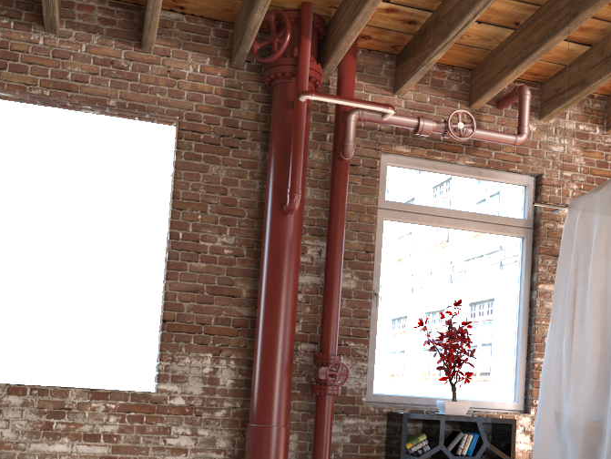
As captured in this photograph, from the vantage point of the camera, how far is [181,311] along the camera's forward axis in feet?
17.1

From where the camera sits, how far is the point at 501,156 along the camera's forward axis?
602 centimetres

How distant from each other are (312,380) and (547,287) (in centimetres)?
194

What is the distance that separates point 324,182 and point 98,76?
161 cm

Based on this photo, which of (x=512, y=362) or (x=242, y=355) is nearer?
(x=242, y=355)

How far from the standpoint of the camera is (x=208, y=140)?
18.0 feet

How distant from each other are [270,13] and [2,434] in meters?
3.11

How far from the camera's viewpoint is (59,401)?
494 cm

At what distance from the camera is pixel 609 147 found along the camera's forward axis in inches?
247

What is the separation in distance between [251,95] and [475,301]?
2.17 metres

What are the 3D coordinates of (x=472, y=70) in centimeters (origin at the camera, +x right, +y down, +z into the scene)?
(122, -115, 605)

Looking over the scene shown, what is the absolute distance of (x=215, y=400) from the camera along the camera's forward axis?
17.0ft

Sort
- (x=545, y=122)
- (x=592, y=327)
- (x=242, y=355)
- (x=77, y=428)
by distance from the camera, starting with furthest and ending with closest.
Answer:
(x=545, y=122)
(x=242, y=355)
(x=77, y=428)
(x=592, y=327)

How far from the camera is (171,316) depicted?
5.20 meters

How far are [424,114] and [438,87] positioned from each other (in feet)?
0.77

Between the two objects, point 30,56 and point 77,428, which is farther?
point 30,56

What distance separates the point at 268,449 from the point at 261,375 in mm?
463

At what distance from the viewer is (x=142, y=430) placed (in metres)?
5.03

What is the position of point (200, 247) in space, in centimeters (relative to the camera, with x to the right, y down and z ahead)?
(-69, 12, 533)

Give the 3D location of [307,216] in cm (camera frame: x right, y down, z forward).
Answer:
(1, -9, 556)

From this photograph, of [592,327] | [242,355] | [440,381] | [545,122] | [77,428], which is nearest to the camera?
[592,327]

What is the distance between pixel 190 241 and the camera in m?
5.33

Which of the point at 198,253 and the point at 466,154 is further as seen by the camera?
the point at 466,154
